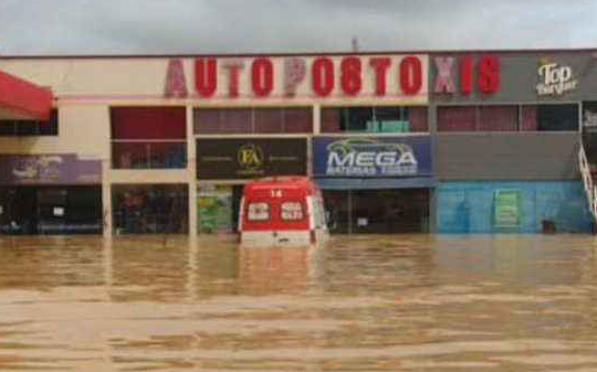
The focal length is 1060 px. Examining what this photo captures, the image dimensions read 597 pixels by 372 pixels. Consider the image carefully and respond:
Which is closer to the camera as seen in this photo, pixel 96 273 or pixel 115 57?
pixel 96 273

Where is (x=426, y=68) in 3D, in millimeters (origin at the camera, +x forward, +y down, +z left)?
(43330, -4777, -5203)

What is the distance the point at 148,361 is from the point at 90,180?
34.3 meters

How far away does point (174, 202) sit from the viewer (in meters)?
43.0

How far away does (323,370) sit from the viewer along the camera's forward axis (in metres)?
8.67

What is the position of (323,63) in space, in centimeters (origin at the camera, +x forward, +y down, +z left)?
(4315, -499, -101)

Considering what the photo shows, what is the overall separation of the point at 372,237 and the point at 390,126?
670 centimetres

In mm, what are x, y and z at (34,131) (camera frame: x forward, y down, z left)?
(43076, -2211, 10761)

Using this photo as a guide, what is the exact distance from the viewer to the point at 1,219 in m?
43.7

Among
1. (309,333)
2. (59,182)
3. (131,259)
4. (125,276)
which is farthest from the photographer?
(59,182)

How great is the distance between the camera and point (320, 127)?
43.2 meters

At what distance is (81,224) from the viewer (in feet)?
141

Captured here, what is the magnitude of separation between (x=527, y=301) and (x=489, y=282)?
10.9ft

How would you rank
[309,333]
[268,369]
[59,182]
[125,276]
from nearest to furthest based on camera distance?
[268,369]
[309,333]
[125,276]
[59,182]

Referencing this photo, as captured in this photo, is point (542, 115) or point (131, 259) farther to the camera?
point (542, 115)

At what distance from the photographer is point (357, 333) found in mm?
10913

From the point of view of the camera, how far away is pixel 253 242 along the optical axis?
30012 millimetres

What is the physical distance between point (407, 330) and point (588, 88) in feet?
113

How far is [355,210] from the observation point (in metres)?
43.1

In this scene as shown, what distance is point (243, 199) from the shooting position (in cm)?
3057

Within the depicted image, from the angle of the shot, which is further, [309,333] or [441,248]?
[441,248]

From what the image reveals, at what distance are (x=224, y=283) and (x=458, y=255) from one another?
970cm

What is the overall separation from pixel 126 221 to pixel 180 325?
31703mm
